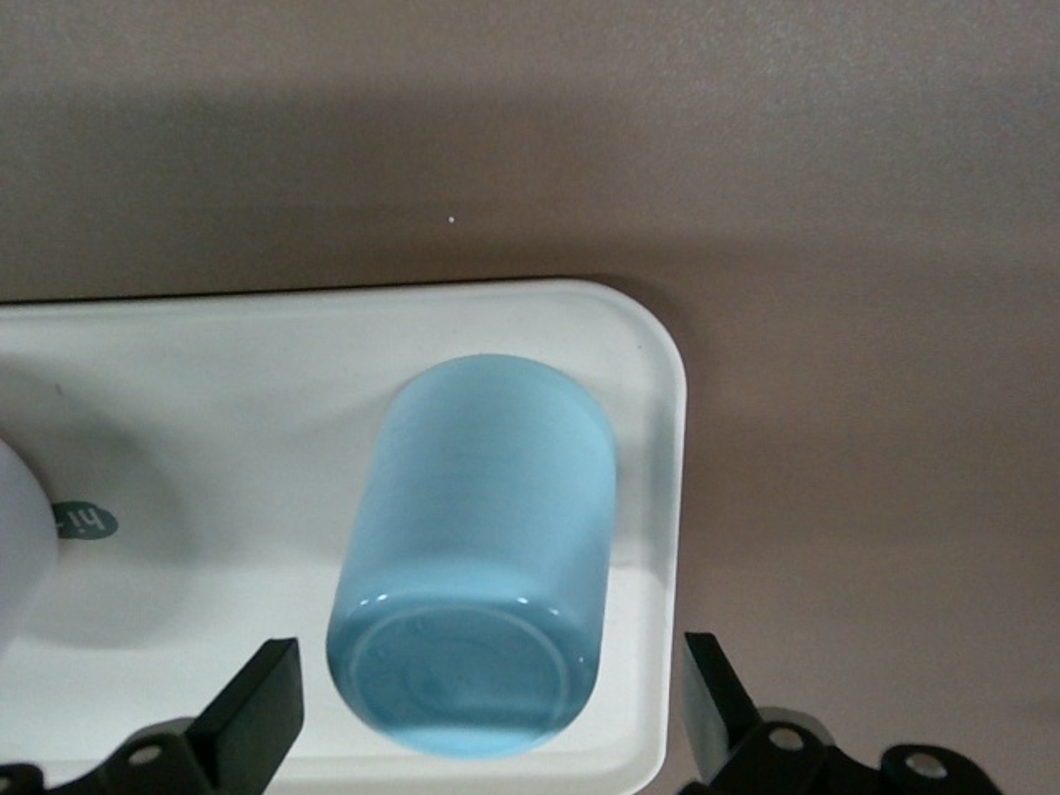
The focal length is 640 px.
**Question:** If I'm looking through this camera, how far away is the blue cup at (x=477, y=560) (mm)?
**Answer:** 124 mm

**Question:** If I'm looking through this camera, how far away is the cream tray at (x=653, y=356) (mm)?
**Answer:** 189 mm

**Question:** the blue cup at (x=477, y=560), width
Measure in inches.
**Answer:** 2.3 in

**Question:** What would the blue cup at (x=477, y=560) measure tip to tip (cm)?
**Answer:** 10.5 cm

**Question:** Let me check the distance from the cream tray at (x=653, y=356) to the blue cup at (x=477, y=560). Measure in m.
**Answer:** 0.091 m

